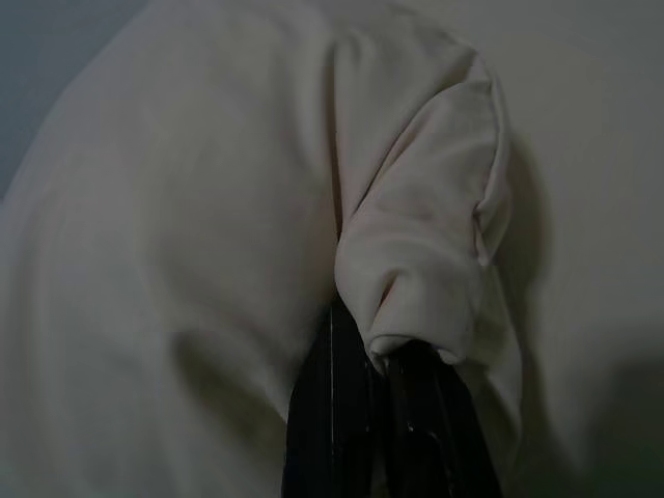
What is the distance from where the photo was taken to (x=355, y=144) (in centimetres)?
11.5

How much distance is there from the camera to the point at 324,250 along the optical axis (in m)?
0.105

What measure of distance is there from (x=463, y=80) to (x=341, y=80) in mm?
41

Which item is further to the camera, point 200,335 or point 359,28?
point 359,28

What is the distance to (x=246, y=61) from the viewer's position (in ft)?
0.425

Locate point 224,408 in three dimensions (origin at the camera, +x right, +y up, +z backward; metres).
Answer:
(-0.023, -0.035, -0.091)

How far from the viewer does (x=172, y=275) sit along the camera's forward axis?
0.100 meters

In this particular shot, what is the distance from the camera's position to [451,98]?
0.391 feet

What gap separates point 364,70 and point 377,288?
0.238 ft

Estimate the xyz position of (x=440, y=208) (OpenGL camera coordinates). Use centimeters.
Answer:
(2.6, 0.9, -9.8)

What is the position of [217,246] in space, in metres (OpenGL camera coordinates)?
(-0.028, 0.000, -0.103)

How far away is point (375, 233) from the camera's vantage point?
92 millimetres

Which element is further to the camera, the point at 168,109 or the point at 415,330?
the point at 168,109

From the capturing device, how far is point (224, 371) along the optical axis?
0.092 m

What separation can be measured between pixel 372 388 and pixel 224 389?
33 mm

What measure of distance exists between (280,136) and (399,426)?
8.2 cm

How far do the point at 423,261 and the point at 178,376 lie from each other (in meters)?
0.059

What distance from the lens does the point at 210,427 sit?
9.1 centimetres

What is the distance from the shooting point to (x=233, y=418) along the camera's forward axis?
0.090 m

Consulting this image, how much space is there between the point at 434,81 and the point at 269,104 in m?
0.051

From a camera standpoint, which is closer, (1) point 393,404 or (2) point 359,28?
(1) point 393,404
